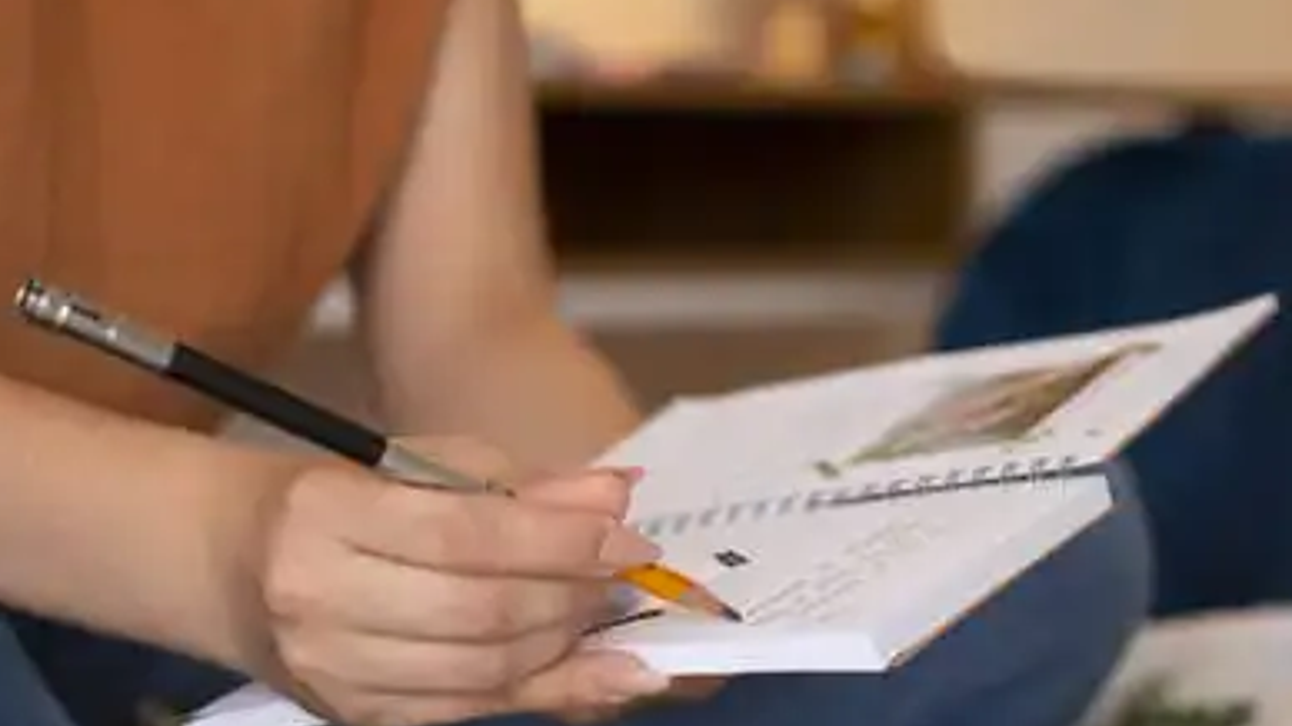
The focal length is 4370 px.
Longest visible extent of the small photo on page at 987,411? 0.11 m, roughly.
